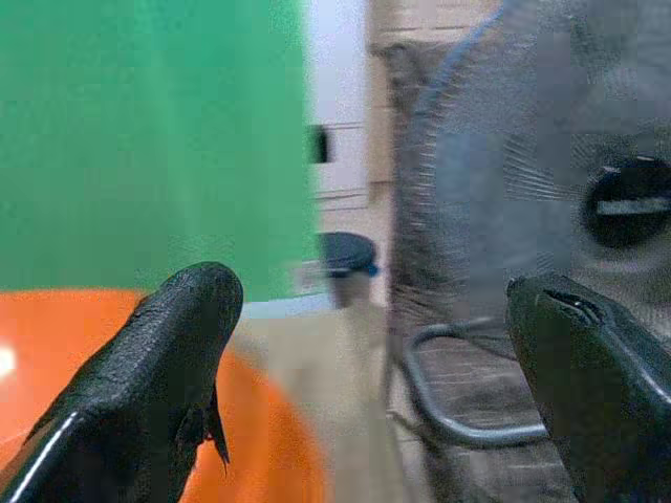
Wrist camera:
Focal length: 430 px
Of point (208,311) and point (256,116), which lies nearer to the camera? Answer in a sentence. In the depth comparison of point (208,311) and point (256,116), the closer one is point (208,311).
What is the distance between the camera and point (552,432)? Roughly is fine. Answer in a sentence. Seen from the camera, point (552,432) lies at a depth of 80 mm.
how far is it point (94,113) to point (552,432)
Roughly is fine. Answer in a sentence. Between point (94,113) and point (552,432), the distance is 302 mm.
